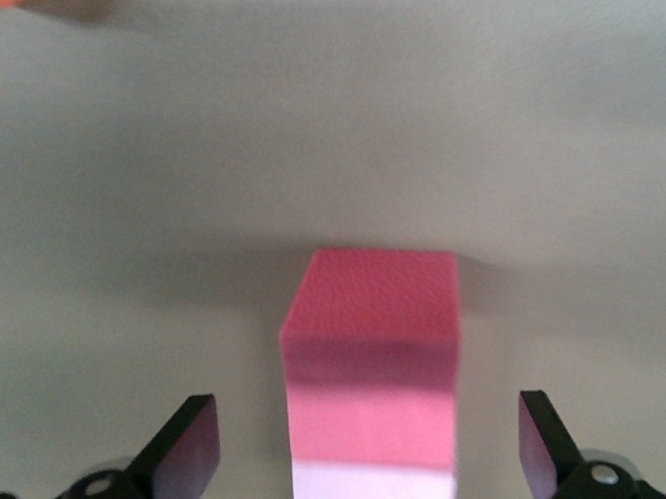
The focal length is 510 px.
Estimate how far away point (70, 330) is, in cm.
24.6
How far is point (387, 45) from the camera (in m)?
0.19
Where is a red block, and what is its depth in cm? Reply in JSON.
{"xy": [371, 318], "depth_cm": 16.6}
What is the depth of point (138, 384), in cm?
25.7
